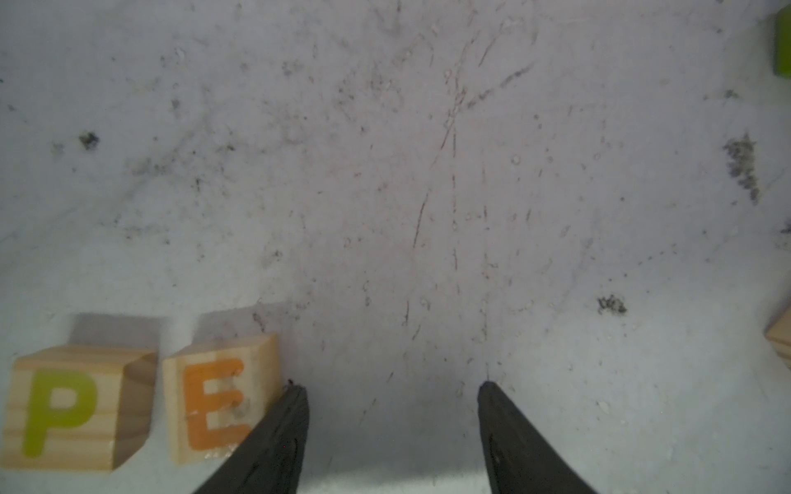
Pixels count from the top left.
(1) Looking at the gripper, is the block at pixel (80,392) off to its left or its right? Tell me briefly.
Solution: Left, I think.
